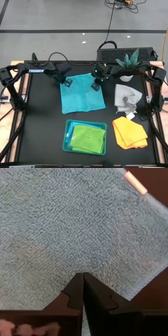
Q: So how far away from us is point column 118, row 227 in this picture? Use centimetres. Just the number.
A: 11.9
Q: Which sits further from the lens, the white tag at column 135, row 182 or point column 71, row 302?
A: white tag at column 135, row 182
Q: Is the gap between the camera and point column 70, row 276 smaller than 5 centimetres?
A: no
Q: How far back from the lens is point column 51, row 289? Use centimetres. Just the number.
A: 11.2
